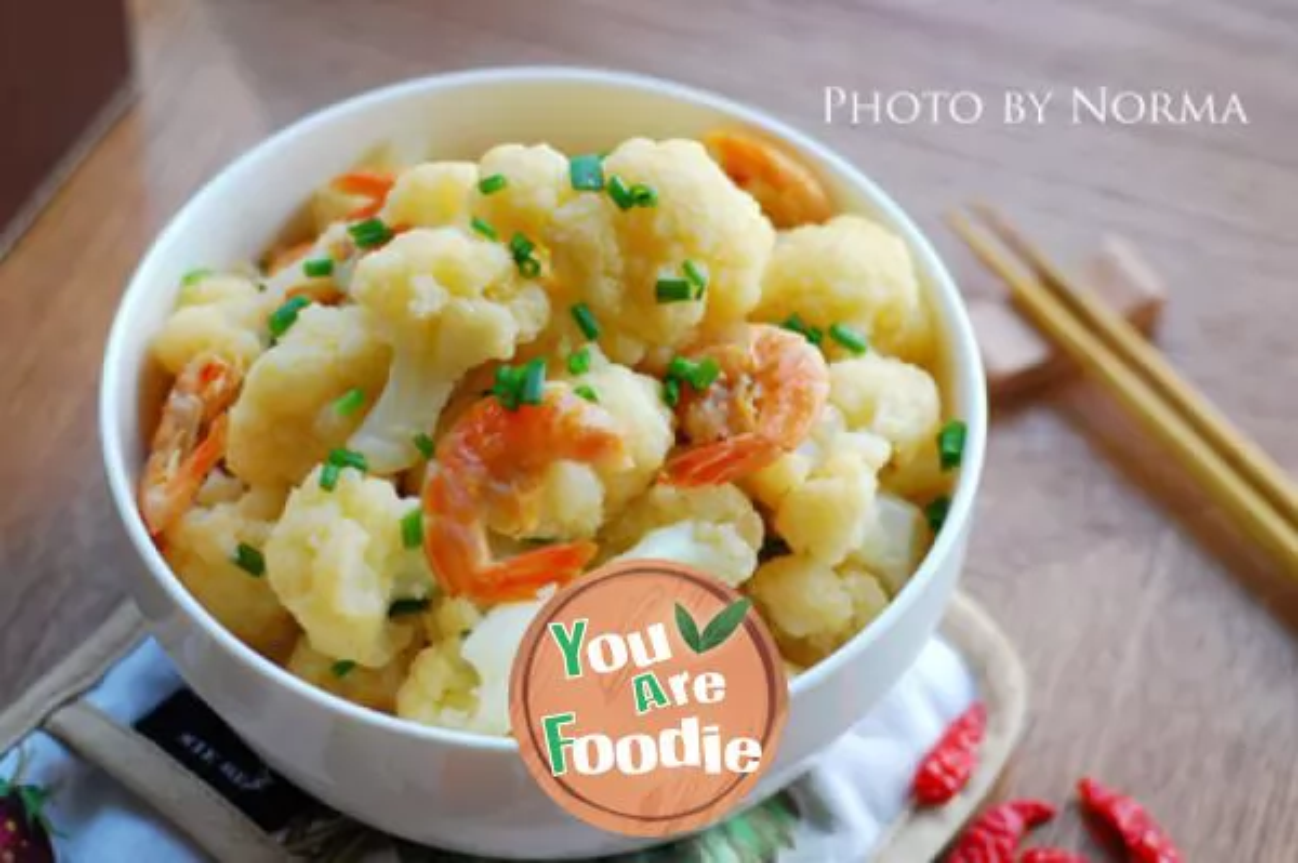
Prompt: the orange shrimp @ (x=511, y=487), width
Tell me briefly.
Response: About 3.8 cm across.

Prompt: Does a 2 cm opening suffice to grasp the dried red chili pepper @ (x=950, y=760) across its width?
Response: Yes

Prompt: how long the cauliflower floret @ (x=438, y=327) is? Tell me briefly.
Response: About 4.2 cm.

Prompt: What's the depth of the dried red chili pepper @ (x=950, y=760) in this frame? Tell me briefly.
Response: The dried red chili pepper @ (x=950, y=760) sits about 48.5 cm away.

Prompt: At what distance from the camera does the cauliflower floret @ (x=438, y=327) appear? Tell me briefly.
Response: Roughly 42.8 cm.

